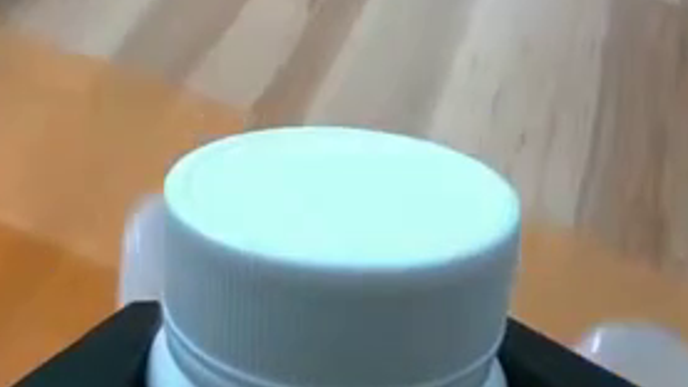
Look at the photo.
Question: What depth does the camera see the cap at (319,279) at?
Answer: About 7.4 cm

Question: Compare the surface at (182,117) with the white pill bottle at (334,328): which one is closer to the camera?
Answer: The white pill bottle at (334,328)

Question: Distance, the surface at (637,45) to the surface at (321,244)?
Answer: About 33.1 cm

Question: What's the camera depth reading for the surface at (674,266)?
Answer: About 28.4 cm

